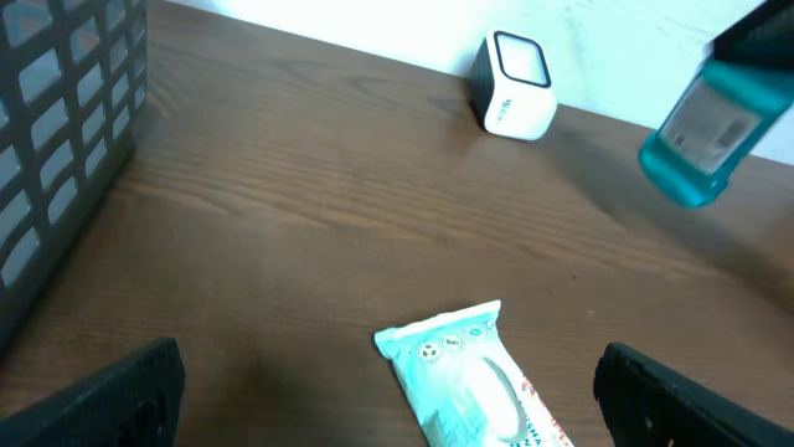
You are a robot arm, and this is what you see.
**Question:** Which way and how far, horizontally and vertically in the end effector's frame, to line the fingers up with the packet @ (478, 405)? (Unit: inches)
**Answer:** Right by 1.6 inches / down by 4.0 inches.

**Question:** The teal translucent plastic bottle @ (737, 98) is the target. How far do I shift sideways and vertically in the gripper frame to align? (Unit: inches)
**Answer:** Right by 9.4 inches / up by 1.1 inches.

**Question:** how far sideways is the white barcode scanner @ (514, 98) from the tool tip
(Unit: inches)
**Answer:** Right by 5.1 inches.

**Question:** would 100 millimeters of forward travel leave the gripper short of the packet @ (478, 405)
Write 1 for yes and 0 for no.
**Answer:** 0

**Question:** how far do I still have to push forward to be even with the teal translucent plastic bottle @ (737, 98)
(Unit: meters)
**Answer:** 0.222 meters.

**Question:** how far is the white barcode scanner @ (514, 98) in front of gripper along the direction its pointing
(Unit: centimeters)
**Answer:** 40.7 centimeters.

